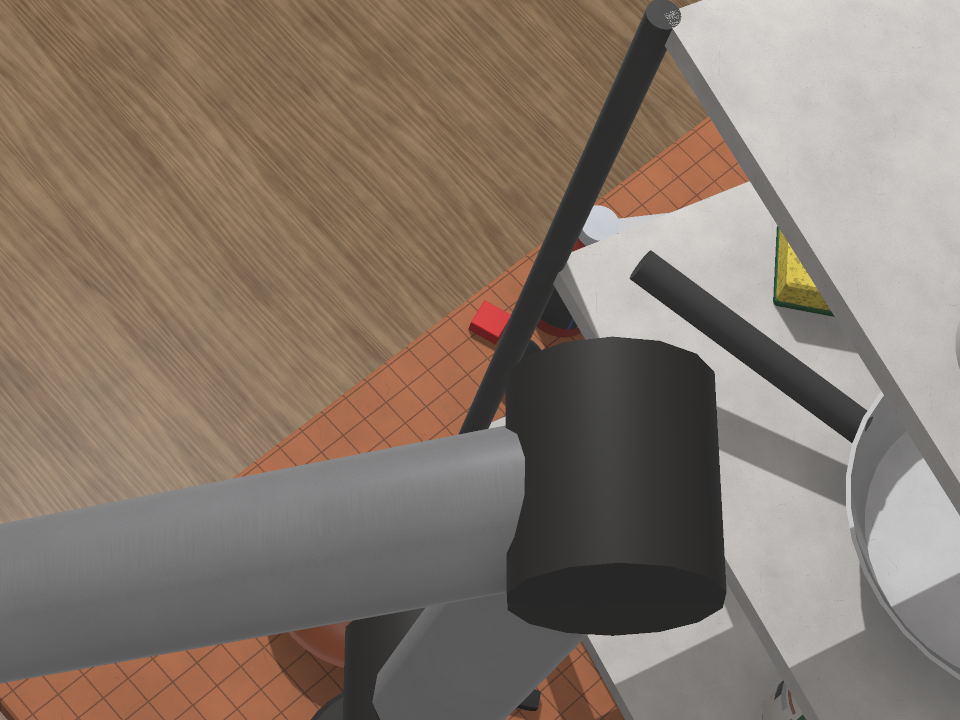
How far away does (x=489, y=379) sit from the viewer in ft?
4.849

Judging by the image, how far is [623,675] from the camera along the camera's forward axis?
4.956 feet

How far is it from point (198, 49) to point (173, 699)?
1.393 metres

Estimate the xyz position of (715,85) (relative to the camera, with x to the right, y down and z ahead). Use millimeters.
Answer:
(122, -142, 1071)

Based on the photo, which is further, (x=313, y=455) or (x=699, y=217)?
(x=313, y=455)

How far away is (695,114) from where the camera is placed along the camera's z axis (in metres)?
2.786

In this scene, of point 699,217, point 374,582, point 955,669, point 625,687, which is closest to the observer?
point 374,582

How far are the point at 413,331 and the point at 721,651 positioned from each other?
3.595 ft

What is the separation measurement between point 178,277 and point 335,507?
1.627 metres

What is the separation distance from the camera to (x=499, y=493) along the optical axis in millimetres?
932

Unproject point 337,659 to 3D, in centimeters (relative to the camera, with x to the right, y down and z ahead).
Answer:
(-10.1, 21.3, 146.8)

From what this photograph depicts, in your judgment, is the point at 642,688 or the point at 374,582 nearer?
the point at 374,582

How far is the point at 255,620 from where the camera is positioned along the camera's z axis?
3.170 ft

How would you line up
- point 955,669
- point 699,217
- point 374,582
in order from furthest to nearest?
point 699,217
point 955,669
point 374,582

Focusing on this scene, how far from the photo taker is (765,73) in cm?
108.0

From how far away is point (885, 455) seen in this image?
1.308 meters

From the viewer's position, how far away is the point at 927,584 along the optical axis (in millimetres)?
1274

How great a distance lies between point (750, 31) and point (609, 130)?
4.54 inches

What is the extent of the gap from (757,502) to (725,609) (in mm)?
284

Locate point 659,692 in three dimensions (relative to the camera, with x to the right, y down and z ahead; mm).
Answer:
(131, 243, 1510)

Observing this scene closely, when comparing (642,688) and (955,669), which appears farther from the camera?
(642,688)

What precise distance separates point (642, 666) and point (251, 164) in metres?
1.274

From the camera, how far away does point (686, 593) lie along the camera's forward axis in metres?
0.927
